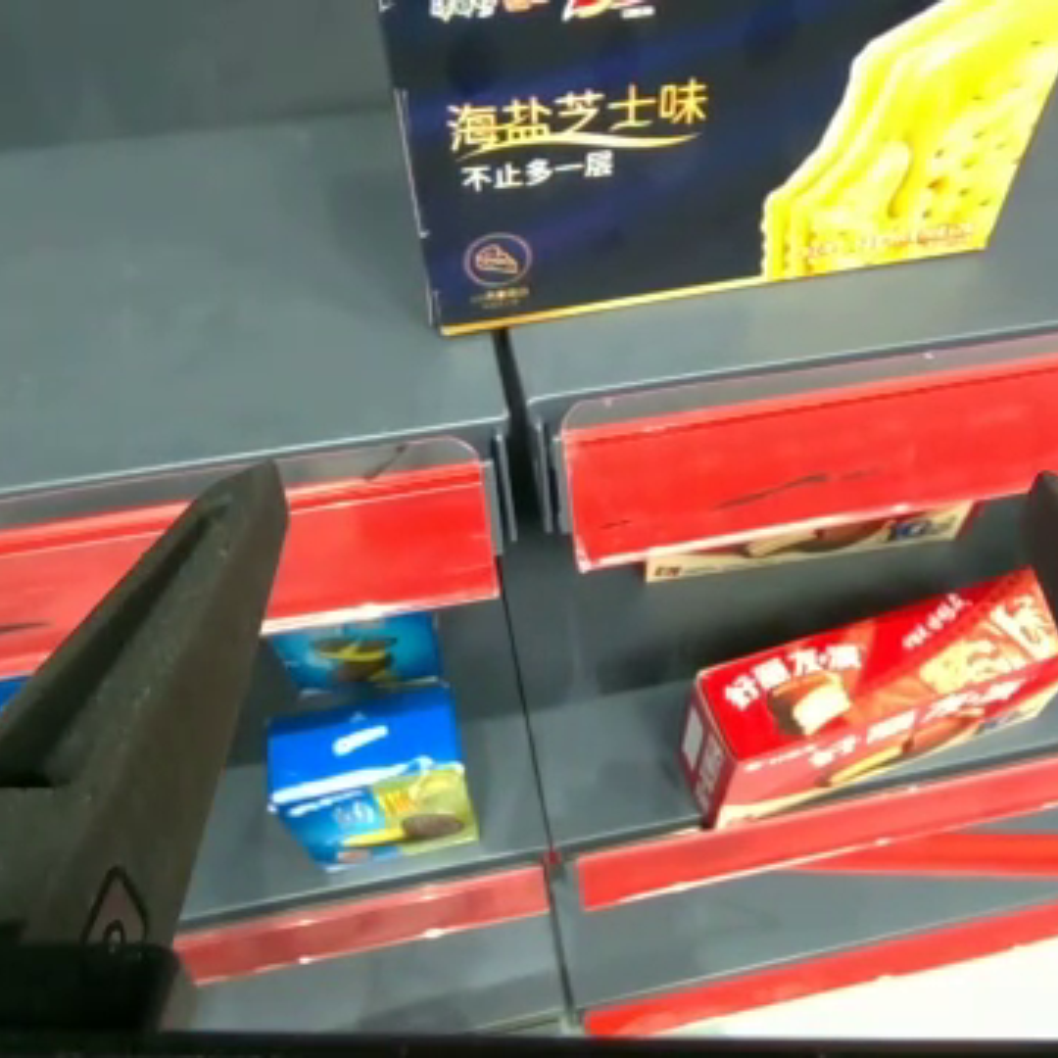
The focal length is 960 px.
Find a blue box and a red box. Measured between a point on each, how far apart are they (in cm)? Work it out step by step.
Blue box: at (371, 803), depth ≈ 49.9 cm
Red box: at (880, 692), depth ≈ 52.4 cm
Gap across the image ≈ 27.8 cm
Depth gap = 52.4 − 49.9 = 2.5 cm
Total distance = √(gap across the image² + depth gap²) = √(27.8² + 2.5²) = 27.9 cm
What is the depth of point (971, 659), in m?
0.534
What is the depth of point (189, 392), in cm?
24.9
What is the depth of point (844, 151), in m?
0.239
